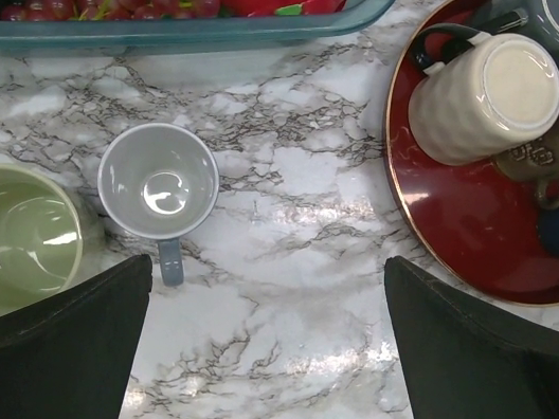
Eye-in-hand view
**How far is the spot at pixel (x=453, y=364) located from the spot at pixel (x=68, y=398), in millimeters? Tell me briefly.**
The distance from the spot at pixel (x=453, y=364) to the spot at pixel (x=68, y=398) is 87 mm.

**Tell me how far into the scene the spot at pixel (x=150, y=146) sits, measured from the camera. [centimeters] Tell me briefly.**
The spot at pixel (x=150, y=146) lies at roughly 26.5 cm from the camera.

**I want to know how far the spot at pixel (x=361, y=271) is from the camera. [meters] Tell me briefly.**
The spot at pixel (x=361, y=271) sits 0.357 m from the camera.

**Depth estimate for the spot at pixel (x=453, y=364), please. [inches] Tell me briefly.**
From where the picture was taken, the spot at pixel (x=453, y=364) is about 3.5 in away.

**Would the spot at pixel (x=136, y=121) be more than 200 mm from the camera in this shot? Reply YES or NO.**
YES

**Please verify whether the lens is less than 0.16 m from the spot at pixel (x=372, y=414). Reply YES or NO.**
NO

